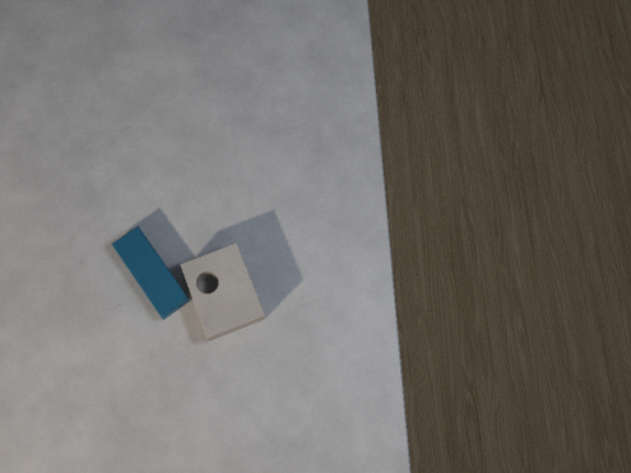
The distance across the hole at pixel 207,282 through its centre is 2.7 cm.
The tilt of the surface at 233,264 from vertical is 90°.
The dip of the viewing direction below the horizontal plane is 74°.
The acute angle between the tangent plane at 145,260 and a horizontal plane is 0°.
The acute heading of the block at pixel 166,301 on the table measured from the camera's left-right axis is 52°.
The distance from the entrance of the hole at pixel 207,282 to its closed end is 3.4 cm.
